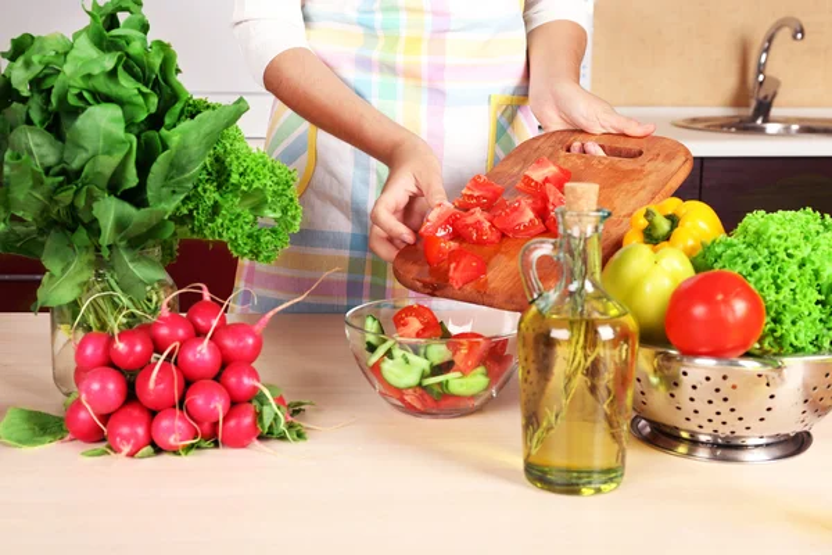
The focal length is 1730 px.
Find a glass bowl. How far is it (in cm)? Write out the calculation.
Location: (434, 360)
Edges: (350, 343), (516, 364)
Size in the image = sqrt((516 - 350)^2 + (364 - 343)^2) = 167 px
Physical size: about 12.9 cm
Depth = focal length * physical size / size in the image = 1730 * 12.9 / 167 = 133.6 cm
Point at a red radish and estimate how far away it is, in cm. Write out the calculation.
Location: (248, 335)
Edges: (222, 354), (337, 269)
Size in the image = sqrt((337 - 222)^2 + (354 - 269)^2) = 143 px
Physical size: about 10.7 cm
Depth = focal length * physical size / size in the image = 1730 * 10.7 / 143 = 129.4 cm
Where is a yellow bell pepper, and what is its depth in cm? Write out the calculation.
Location: (674, 225)
Edges: (630, 226), (721, 224)
Size in the image = sqrt((721 - 630)^2 + (226 - 224)^2) = 91 px
Physical size: about 7.4 cm
Depth = focal length * physical size / size in the image = 1730 * 7.4 / 91 = 140.7 cm
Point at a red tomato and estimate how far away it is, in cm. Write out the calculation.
Location: (714, 315)
Edges: (664, 322), (764, 308)
Size in the image = sqrt((764 - 664)^2 + (322 - 308)^2) = 101 px
Physical size: about 7.1 cm
Depth = focal length * physical size / size in the image = 1730 * 7.1 / 101 = 121.6 cm
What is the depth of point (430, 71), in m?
1.85
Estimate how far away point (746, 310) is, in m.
1.21
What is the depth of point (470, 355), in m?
1.31
